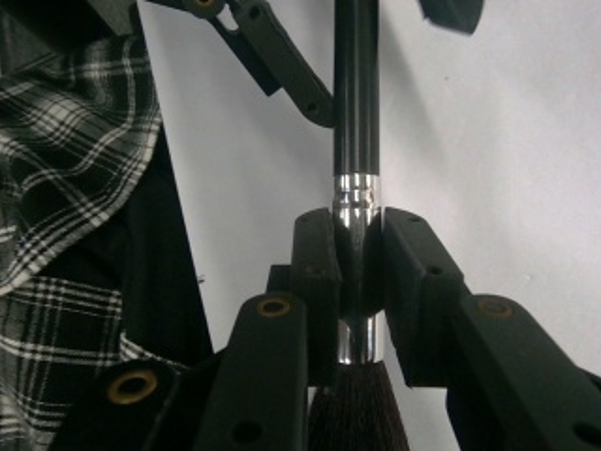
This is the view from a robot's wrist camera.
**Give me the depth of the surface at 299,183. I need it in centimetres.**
17.0 centimetres.

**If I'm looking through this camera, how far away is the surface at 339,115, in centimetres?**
9.4 centimetres.

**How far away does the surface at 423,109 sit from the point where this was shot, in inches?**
6.2 inches.

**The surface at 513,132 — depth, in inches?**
5.8 inches.

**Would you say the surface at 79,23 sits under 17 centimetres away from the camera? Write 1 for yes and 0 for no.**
0

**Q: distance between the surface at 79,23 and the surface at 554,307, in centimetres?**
44.2 centimetres.

